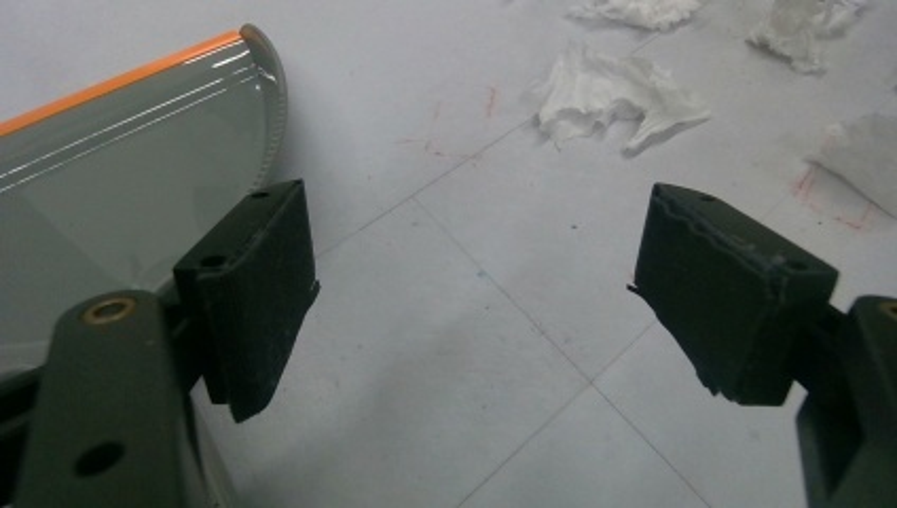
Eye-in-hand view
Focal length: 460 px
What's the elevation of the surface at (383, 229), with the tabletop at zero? Its height is 0.0 cm.
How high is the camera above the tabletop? The camera is at 14.4 cm.
